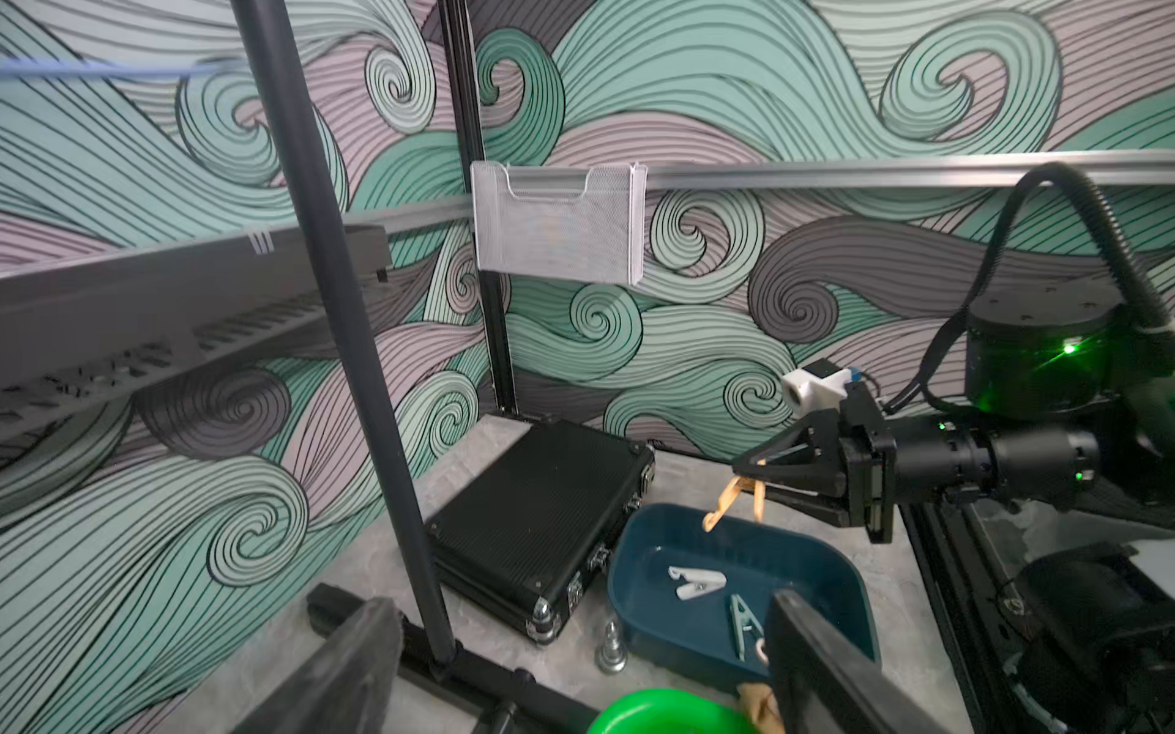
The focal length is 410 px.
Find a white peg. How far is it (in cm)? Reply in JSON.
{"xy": [696, 582], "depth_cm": 48.2}
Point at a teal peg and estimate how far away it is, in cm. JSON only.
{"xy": [745, 625], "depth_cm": 43.8}
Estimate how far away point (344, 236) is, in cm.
23.7
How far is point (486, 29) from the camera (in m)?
0.625
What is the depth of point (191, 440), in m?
0.420
